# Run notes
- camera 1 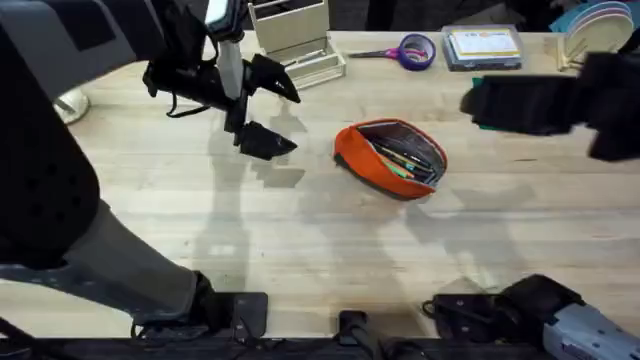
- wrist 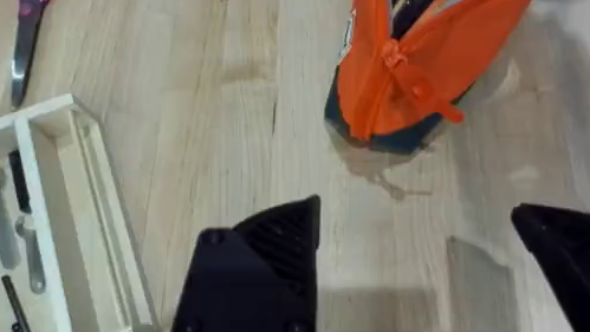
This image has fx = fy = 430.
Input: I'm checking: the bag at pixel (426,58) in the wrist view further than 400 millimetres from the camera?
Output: No.
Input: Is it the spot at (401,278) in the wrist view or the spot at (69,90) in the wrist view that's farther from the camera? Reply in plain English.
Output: The spot at (69,90) in the wrist view is further.
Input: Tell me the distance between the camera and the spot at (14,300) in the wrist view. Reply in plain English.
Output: About 304 millimetres.
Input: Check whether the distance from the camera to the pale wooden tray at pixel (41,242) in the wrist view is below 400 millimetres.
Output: Yes.
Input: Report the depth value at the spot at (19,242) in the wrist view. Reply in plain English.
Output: It's about 321 millimetres away.
